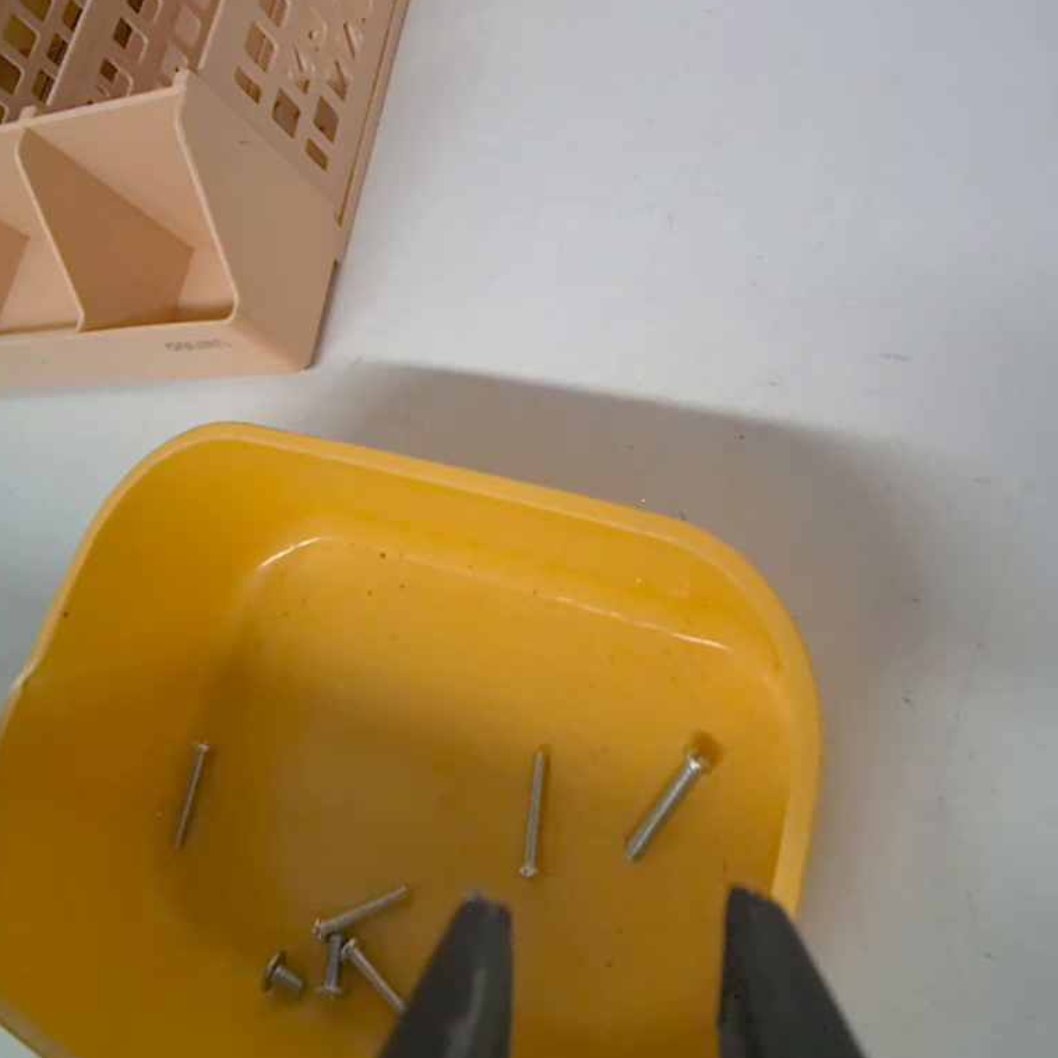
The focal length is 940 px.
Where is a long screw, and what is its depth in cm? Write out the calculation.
Pixel: (695, 760)
Opposite edges: (631, 860), (698, 756)
Apparent span = sqrt((698 - 631)^2 + (860 - 756)^2) = 124 px
Physical span: about 3.3 cm
Distance = focal length * physical span / apparent span = 940 * 3.3 / 124 = 25.0 cm
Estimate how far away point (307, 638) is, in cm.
33.3
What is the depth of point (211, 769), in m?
0.33
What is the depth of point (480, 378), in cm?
35.1
